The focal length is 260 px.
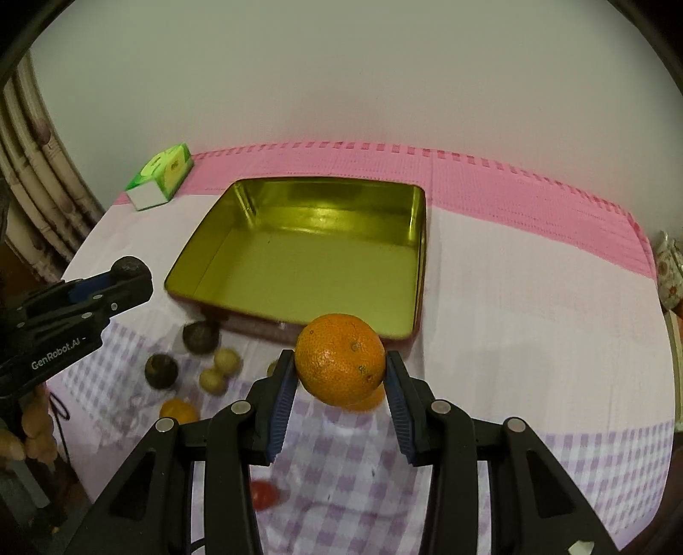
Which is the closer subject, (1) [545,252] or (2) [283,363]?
(2) [283,363]

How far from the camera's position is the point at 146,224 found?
0.36 m

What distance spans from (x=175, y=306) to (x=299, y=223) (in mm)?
178

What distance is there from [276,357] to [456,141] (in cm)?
41.1

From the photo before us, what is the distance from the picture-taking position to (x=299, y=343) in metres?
0.11

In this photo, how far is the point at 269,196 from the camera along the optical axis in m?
0.31

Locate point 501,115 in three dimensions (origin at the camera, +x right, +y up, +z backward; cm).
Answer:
(25.2, 27.2, -28.0)

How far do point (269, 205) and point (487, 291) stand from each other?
28.3cm

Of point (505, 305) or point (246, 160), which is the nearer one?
point (505, 305)

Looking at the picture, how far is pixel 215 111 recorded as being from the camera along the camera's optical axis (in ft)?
1.30

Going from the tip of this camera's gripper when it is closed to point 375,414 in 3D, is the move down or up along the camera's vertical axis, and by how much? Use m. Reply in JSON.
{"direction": "down", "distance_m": 0.060}

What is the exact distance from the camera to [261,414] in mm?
75

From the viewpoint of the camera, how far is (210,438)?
61mm

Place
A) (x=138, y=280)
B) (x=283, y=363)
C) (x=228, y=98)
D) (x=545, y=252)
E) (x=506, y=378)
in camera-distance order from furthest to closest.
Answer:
(x=228, y=98), (x=545, y=252), (x=506, y=378), (x=138, y=280), (x=283, y=363)

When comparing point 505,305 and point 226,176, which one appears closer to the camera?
point 505,305

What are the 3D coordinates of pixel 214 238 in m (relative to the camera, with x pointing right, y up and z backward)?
(-0.150, 0.063, -0.287)

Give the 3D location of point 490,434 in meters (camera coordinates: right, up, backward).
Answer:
(0.049, -0.046, -0.064)

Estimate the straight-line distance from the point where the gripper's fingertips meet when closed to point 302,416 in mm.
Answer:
94

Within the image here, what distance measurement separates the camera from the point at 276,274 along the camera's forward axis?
26.9 cm

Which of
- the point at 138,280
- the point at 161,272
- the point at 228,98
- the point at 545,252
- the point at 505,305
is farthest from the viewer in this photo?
the point at 228,98

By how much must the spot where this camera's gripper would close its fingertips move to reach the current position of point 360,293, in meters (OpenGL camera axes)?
(0.019, 0.033, -0.118)

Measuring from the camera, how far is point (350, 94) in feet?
1.10

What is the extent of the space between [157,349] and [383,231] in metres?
0.29

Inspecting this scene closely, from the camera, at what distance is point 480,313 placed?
221mm

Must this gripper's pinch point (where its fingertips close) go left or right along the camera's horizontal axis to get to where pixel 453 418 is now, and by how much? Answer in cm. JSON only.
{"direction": "right", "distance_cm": 3.5}

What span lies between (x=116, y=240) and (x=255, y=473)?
468mm

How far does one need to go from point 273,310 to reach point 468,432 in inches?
8.31
